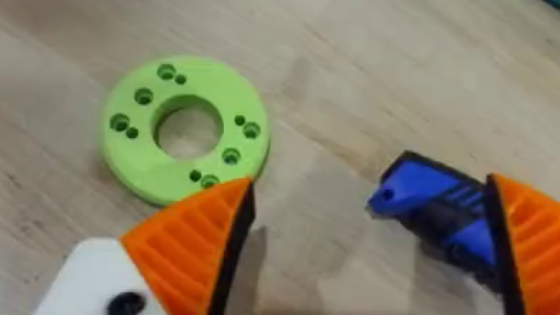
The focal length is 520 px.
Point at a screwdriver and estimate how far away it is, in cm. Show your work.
Position in the image: (439, 205)
Edge pixels: (430, 248), (474, 178)
Apparent span = sqrt((474 - 430)**2 + (248 - 178)**2) = 83 px
Real span ~ 4.9 cm
Distance = focal length * real span / apparent span = 520 * 4.9 / 83 = 30.7 cm
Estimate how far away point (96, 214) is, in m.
0.28
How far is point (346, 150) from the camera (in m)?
0.33
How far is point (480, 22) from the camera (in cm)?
38.7
